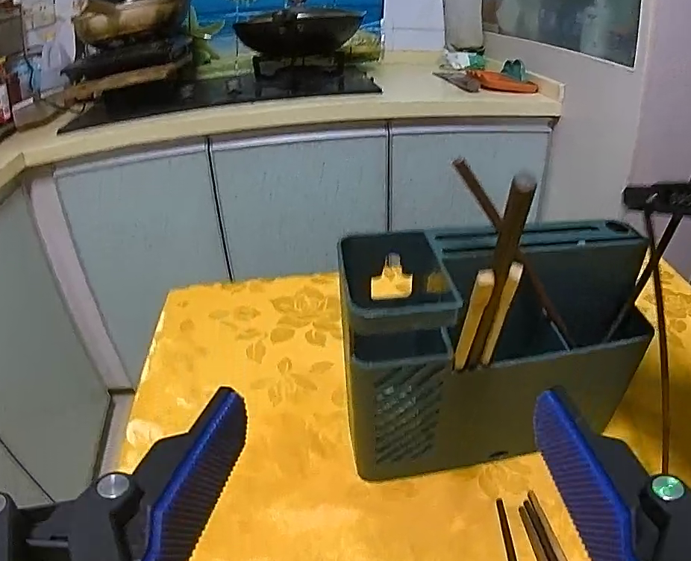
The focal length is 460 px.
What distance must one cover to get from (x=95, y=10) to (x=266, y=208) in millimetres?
577

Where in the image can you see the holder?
[493, 350]

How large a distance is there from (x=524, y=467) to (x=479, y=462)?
3.6 centimetres

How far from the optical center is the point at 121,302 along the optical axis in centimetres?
104.4

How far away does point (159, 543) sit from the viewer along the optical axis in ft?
0.218

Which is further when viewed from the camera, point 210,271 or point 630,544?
point 210,271

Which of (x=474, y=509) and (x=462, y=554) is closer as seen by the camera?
(x=462, y=554)

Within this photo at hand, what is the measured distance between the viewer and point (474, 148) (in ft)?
3.096

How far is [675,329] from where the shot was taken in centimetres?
42.4

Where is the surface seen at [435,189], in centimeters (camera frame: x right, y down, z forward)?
(19.7, -20.2, 98.9)

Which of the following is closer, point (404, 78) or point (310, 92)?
point (310, 92)

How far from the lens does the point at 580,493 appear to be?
0.081 meters

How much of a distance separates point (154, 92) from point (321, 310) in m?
0.860

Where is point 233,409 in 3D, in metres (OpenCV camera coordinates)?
(-0.029, 0.032, 0.111)

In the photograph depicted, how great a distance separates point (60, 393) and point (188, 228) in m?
0.513

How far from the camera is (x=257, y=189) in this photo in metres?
0.934

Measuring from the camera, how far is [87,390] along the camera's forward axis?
1076 mm

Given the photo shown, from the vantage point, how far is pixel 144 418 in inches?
14.57
